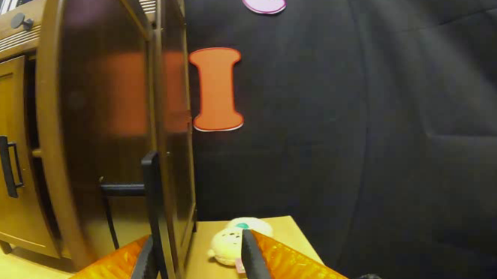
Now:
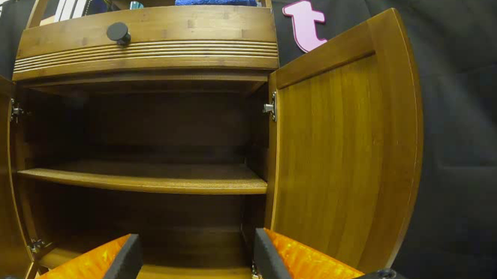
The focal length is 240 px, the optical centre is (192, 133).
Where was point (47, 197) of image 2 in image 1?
hidden
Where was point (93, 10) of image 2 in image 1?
[26, 3]
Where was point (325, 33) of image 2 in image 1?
out of view
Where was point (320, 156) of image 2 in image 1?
[132, 103]
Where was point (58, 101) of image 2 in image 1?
hidden
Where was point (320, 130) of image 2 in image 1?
[129, 72]
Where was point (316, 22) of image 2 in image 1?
out of view
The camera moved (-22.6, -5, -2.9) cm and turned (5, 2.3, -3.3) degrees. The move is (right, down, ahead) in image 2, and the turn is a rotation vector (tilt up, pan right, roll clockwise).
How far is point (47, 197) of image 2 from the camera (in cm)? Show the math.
Same point in image 1: hidden, so can't triangulate
Estimated depth: about 57.9 cm
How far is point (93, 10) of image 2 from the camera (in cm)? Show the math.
Same point in image 1: (26, 3)
Lens distortion: too large to triangulate
Estimated depth: about 54.3 cm
